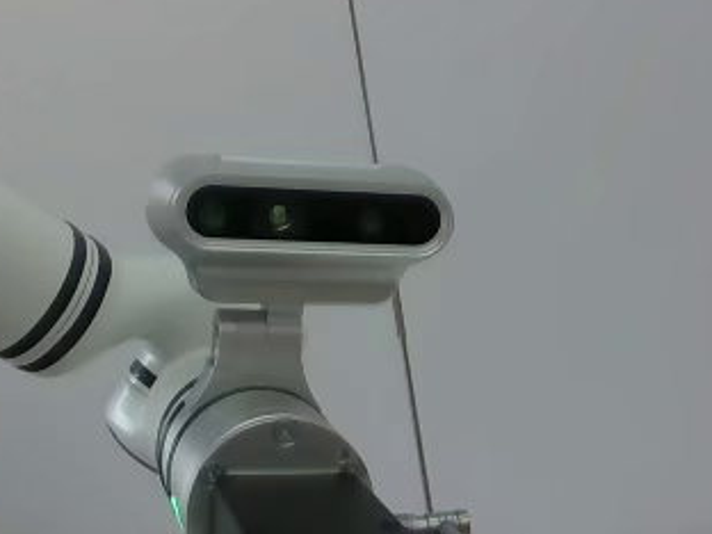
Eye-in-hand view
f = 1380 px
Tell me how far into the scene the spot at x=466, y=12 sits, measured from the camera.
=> 0.831 m
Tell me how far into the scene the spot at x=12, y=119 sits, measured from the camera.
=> 0.801 m
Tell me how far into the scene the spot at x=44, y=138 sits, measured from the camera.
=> 0.803 m
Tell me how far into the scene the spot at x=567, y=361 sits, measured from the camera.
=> 0.842 m
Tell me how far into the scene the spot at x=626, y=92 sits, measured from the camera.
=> 0.844 m
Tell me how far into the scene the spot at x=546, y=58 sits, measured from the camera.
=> 0.838 m
